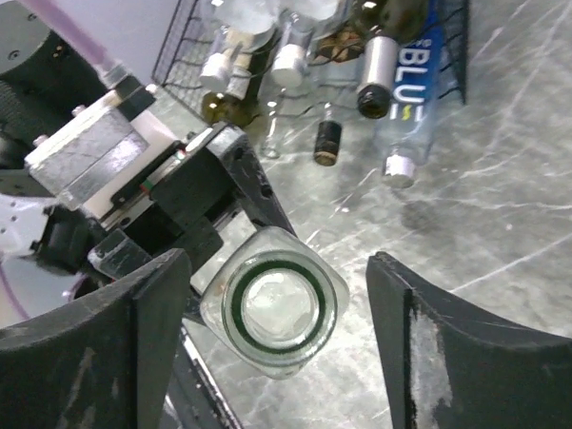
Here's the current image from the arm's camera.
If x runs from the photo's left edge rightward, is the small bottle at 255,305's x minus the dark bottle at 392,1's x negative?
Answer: Yes.
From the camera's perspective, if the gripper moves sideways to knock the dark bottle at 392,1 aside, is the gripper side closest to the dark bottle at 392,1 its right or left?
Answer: Right.
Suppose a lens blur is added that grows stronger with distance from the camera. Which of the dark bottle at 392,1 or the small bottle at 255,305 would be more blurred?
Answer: The dark bottle.
